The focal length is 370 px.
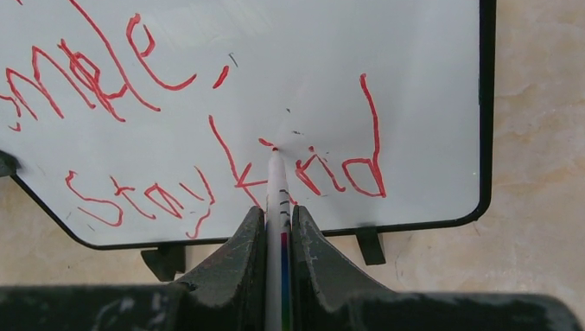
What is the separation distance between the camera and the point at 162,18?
16.3 cm

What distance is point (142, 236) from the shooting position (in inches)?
10.96

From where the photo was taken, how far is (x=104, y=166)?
0.770ft

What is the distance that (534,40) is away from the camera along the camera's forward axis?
25.8 centimetres

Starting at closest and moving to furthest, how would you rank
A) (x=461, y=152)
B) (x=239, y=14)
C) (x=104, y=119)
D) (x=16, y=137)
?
(x=239, y=14)
(x=461, y=152)
(x=104, y=119)
(x=16, y=137)

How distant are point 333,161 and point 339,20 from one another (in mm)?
75

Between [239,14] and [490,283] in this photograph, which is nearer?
[239,14]

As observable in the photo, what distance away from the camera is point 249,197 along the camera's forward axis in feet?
0.757

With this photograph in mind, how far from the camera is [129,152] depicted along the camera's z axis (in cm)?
22.2

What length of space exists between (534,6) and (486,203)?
0.532 feet

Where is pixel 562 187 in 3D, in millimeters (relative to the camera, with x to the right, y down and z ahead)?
(169, 14, 232)

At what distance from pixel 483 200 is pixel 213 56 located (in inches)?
6.29

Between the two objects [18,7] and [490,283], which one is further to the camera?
[490,283]

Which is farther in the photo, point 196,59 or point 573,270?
point 573,270

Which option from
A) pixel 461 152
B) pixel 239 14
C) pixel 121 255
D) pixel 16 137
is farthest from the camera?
pixel 121 255

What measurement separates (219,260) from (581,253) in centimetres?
23.3

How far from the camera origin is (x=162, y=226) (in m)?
0.266

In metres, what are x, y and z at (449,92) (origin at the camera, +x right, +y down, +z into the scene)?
(0.070, -0.032, 0.164)

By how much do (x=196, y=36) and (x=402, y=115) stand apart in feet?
0.331

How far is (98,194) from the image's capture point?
0.833 feet

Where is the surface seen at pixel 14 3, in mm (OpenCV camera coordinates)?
(-128, -75, 170)

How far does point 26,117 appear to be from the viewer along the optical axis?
218 mm

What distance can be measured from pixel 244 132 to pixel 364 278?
132mm
